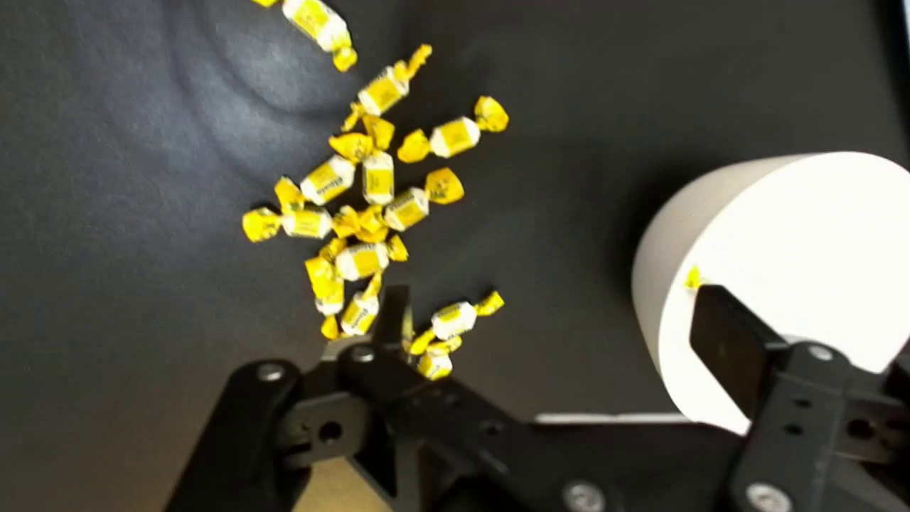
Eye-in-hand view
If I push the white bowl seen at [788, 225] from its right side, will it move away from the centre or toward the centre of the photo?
toward the centre
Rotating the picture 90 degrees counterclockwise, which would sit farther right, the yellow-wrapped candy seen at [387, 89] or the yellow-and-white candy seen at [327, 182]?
the yellow-and-white candy
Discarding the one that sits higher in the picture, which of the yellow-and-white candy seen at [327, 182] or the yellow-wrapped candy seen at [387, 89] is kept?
the yellow-and-white candy
